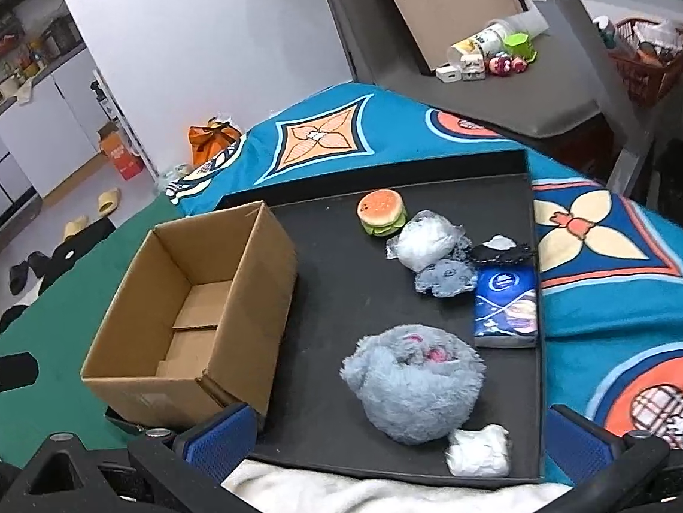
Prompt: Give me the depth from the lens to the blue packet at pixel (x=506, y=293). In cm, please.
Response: approx. 36.7 centimetres

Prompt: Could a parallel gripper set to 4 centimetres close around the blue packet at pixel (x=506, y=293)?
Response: no

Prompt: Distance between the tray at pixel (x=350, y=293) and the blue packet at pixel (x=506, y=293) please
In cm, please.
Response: approx. 15.9 centimetres

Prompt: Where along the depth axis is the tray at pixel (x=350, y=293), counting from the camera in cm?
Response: approx. 44.5 centimetres

